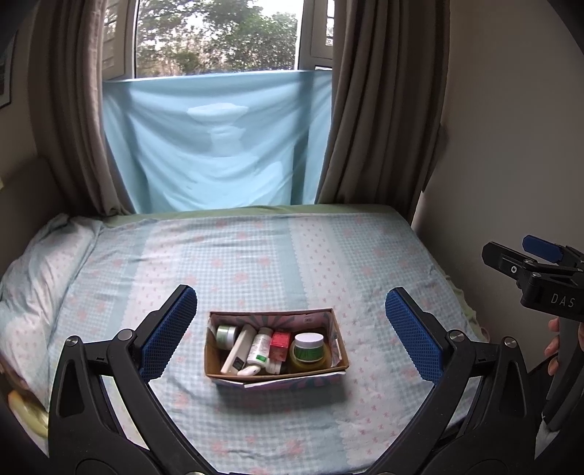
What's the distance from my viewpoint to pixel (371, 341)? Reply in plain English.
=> The camera is separated from pixel (371, 341) by 566 mm.
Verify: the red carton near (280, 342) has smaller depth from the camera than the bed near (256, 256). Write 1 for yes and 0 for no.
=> 1
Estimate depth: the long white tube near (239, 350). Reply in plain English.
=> Relative to the camera, the long white tube near (239, 350) sits at a depth of 499 mm.
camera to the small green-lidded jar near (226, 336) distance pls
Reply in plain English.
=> The small green-lidded jar near (226, 336) is at a depth of 513 mm.
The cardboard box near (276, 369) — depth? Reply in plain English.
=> The cardboard box near (276, 369) sits 478 mm from the camera.
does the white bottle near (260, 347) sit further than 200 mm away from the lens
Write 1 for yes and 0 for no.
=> 1
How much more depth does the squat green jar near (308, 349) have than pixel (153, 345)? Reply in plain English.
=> The range offset of the squat green jar near (308, 349) beyond pixel (153, 345) is 417 mm.
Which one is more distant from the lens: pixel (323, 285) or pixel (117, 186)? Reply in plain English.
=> Out of pixel (323, 285) and pixel (117, 186), the one further from the camera is pixel (117, 186).
